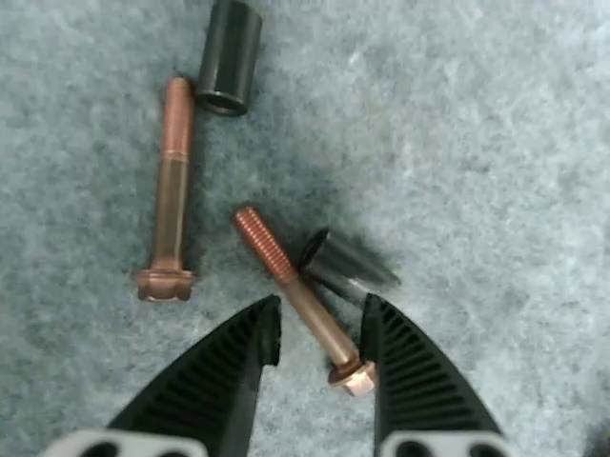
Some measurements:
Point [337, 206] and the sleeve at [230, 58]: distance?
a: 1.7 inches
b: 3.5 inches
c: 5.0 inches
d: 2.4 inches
d
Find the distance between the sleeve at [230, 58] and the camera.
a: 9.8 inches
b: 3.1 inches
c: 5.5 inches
c
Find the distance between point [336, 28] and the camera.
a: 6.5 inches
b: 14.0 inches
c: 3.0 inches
a
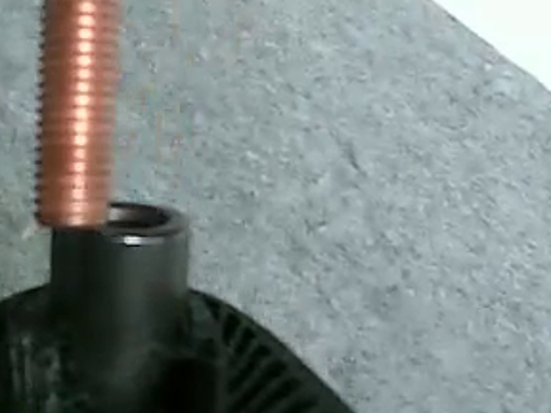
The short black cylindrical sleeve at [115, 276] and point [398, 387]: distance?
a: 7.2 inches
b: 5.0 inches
a
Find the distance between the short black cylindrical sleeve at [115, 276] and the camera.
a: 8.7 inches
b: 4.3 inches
b
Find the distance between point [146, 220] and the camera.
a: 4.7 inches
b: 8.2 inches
a
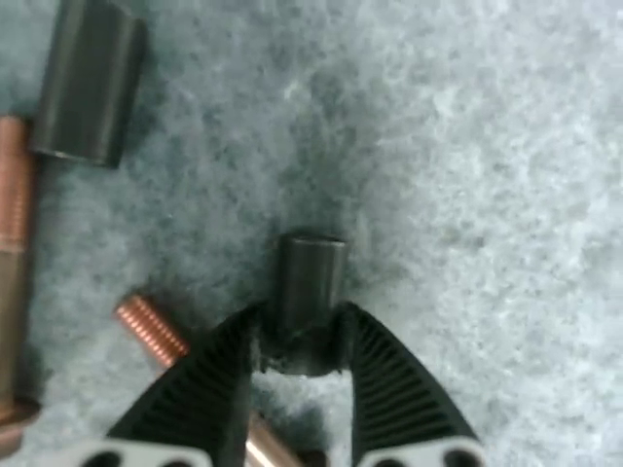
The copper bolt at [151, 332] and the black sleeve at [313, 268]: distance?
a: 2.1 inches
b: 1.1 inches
a
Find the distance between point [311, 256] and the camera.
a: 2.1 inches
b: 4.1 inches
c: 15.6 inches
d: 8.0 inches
b
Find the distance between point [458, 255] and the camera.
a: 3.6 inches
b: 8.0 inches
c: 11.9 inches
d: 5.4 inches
d
